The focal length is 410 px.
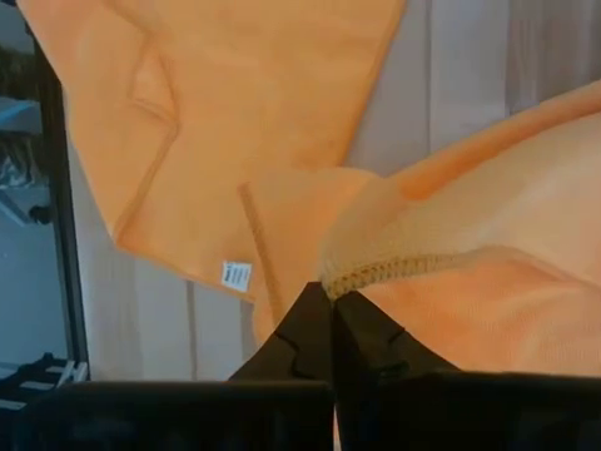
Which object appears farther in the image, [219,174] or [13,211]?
[13,211]

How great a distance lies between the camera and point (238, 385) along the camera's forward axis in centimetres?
3.5

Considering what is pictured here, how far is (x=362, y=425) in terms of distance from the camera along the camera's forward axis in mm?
72

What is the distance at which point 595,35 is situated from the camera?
0.796 ft

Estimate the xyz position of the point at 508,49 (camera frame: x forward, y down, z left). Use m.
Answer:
(0.251, -0.106, -0.126)

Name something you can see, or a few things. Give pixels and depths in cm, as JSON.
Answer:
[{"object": "small white tag", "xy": [238, 276], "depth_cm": 30.0}, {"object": "orange towel", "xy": [243, 114], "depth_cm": 28.1}]

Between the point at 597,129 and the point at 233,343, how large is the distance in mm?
270

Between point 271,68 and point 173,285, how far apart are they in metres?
0.176

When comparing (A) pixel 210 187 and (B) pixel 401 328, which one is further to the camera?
(A) pixel 210 187

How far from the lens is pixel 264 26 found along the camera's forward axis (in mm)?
271

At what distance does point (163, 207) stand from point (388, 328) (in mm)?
257

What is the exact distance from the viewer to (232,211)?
0.957 feet

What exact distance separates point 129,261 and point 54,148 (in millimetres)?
109

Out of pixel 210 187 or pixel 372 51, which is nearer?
pixel 372 51

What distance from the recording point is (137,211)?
0.304m

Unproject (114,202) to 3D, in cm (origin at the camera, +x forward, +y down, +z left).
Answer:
(30.1, -1.8, 14.1)

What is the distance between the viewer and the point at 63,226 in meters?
0.324

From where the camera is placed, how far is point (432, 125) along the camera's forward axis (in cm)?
26.5
